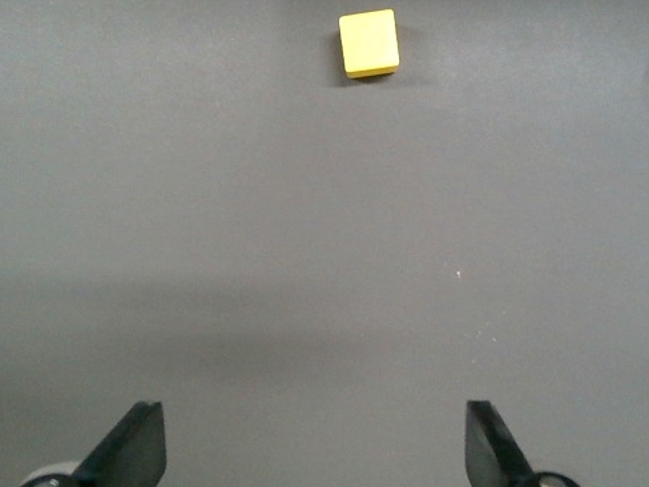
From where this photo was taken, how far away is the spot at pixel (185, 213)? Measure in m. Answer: 0.562 m
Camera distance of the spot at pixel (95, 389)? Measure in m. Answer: 0.611 m
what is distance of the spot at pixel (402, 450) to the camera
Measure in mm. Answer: 598 mm
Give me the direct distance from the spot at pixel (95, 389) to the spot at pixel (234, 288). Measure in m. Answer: 0.213 m
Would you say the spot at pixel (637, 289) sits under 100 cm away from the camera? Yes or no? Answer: yes
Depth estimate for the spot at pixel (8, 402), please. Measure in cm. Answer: 62.3 cm
